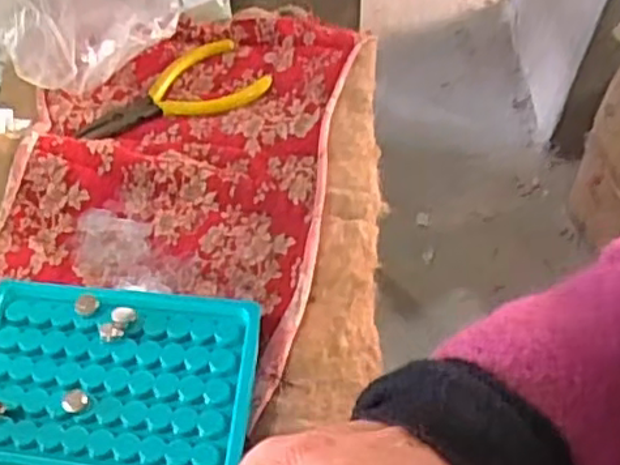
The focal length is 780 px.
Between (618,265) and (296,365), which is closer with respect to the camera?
(618,265)

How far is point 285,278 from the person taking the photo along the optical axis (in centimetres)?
40.9

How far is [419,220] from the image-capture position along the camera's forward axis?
1.381 metres

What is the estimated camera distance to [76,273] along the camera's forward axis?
40.5 cm

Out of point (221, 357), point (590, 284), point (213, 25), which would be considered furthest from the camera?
point (213, 25)

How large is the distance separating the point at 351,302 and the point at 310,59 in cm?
18.9

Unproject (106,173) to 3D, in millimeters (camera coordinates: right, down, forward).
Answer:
(-116, -34, 439)

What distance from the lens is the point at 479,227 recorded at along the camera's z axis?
139.4 centimetres

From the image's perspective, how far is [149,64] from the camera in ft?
1.681

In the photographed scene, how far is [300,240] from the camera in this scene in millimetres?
427

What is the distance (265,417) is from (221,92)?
9.08 inches

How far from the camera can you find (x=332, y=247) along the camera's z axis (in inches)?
16.51

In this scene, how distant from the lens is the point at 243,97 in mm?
497

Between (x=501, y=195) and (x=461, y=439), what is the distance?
1229mm

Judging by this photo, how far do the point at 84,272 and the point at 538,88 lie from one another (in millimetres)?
1226

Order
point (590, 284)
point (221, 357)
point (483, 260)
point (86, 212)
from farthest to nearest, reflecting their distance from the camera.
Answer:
point (483, 260), point (86, 212), point (221, 357), point (590, 284)

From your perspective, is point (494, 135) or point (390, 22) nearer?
point (494, 135)

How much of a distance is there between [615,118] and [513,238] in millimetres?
242

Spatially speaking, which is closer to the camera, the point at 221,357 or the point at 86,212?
the point at 221,357

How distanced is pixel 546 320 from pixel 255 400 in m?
0.132

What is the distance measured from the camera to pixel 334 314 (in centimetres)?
39.3

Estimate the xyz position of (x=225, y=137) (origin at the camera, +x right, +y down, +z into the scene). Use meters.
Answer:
(-0.052, -0.055, 0.470)

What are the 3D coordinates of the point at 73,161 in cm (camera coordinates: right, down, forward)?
(-13.4, -4.0, 43.6)
